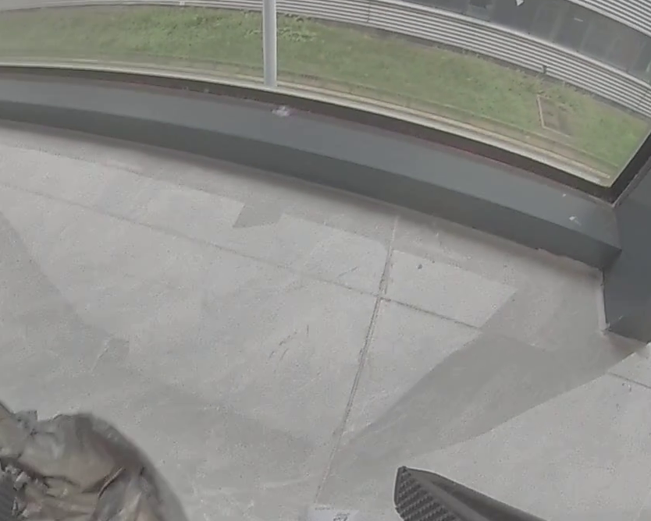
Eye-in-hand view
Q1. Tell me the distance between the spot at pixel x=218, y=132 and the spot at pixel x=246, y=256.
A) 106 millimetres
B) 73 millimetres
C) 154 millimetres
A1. C

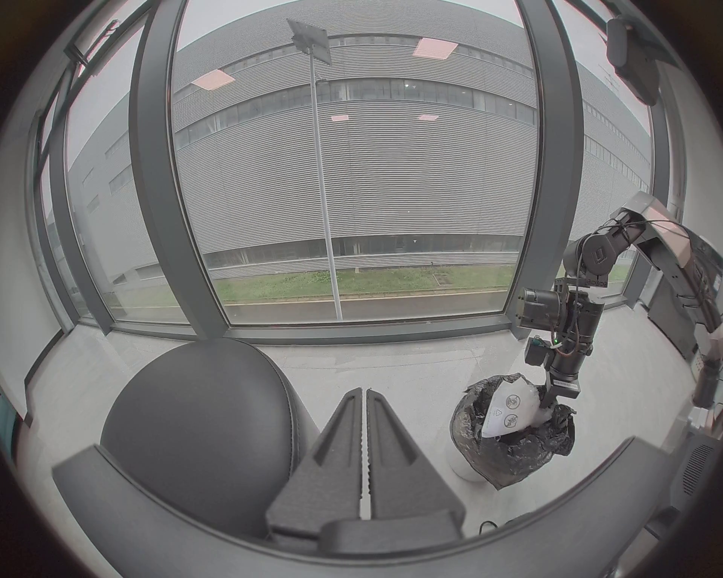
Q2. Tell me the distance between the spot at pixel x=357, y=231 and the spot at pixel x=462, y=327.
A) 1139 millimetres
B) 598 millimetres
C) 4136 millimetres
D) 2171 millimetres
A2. B

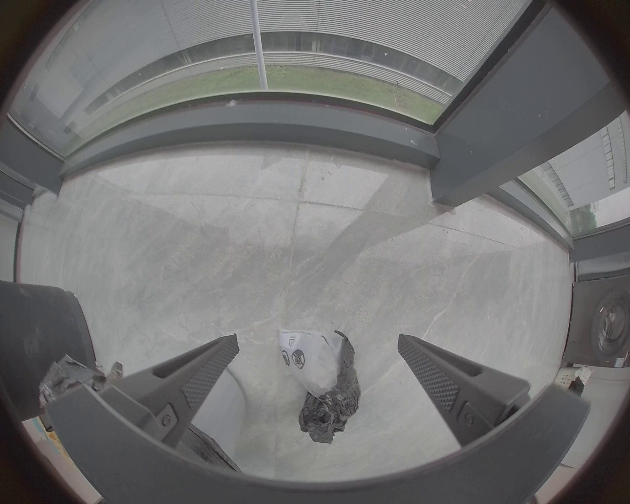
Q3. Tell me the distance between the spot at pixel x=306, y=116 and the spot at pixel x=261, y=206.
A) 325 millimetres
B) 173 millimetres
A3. B

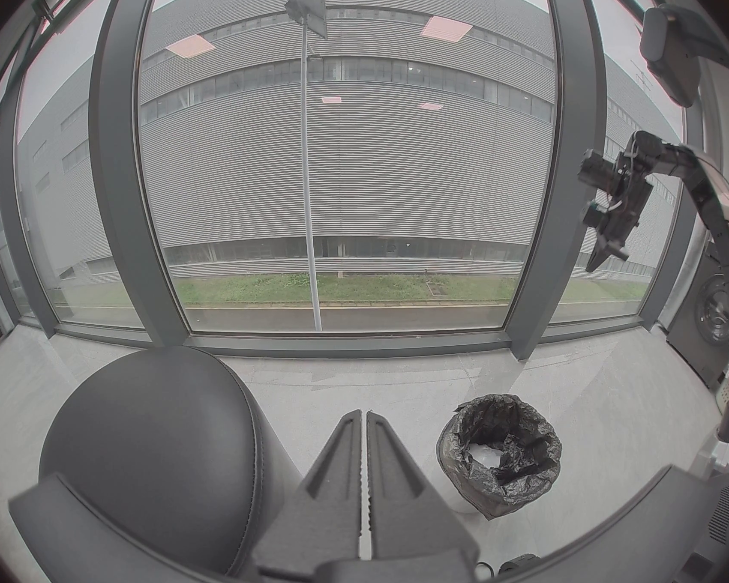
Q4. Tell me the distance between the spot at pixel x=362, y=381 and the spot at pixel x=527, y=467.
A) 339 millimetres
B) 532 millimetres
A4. B

